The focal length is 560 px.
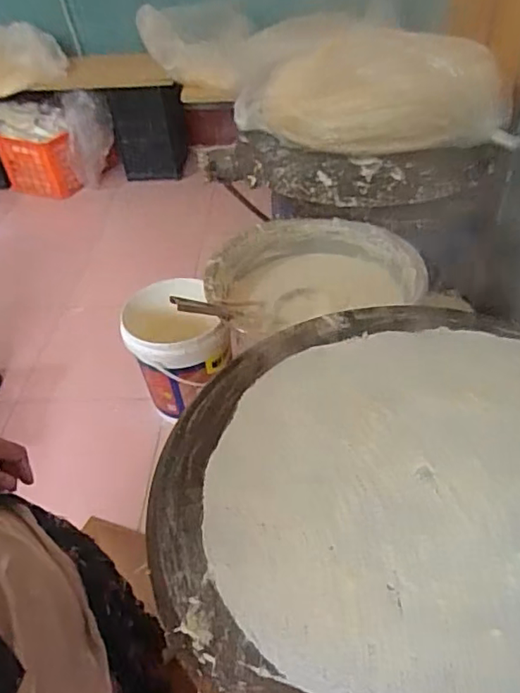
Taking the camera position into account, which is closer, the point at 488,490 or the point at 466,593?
the point at 466,593

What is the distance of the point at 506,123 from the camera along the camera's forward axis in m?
1.223

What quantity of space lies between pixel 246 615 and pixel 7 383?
1759mm

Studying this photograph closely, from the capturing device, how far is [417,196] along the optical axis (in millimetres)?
1159

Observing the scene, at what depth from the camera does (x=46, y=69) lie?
100.76 inches

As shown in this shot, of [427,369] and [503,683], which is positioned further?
[427,369]

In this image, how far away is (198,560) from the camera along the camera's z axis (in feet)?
1.633

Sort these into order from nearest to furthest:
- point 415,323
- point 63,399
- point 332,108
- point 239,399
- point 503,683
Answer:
point 503,683
point 239,399
point 415,323
point 332,108
point 63,399

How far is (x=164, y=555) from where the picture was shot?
0.513m

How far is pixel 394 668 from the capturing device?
0.411 meters

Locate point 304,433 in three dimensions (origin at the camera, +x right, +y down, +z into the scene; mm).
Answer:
(49, 94, 586)

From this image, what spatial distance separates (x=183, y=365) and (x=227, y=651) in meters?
1.138

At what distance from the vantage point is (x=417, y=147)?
1.233m

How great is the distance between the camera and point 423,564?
0.468 m

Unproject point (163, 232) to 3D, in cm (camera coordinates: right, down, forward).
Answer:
(-43.7, -51.3, 268.8)

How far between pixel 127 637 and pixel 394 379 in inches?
23.11

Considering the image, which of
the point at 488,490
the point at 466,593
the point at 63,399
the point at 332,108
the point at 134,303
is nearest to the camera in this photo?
the point at 466,593

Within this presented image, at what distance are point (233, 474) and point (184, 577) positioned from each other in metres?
0.110

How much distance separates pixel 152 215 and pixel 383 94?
1.700m

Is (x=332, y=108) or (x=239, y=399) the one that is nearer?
(x=239, y=399)

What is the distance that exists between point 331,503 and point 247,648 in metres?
0.149

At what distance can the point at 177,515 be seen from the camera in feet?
1.756

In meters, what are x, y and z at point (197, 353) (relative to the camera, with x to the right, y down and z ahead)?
(-0.162, 0.026, 1.520)
